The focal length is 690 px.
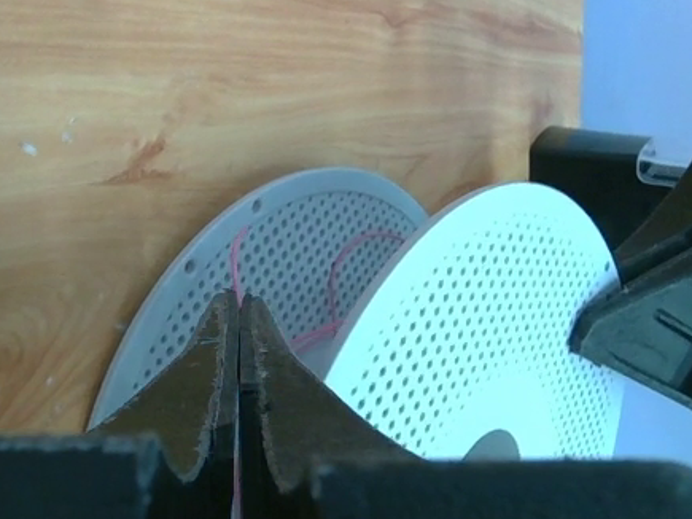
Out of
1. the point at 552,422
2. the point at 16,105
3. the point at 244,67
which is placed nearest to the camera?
the point at 16,105

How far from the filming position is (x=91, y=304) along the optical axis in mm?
170

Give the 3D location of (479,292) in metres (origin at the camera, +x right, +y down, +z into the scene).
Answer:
(0.034, 0.008, 0.188)

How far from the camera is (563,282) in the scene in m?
0.23

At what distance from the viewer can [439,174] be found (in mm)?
361

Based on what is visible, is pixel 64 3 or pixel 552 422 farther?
pixel 552 422

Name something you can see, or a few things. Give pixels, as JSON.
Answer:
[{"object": "thin pink cable", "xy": [236, 279]}]

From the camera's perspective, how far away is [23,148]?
14.7 centimetres

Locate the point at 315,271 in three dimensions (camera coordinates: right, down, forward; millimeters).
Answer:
(-11, 4, 230)

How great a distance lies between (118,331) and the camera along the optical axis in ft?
0.59

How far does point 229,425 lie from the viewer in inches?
3.29

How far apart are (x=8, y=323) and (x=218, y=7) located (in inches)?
4.38

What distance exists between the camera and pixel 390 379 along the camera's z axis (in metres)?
0.16

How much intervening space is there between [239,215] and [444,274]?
65 mm

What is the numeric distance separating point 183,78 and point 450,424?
119mm

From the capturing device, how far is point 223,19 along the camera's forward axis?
20.3 cm

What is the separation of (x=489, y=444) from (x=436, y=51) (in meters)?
0.20

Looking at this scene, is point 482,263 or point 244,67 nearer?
point 482,263
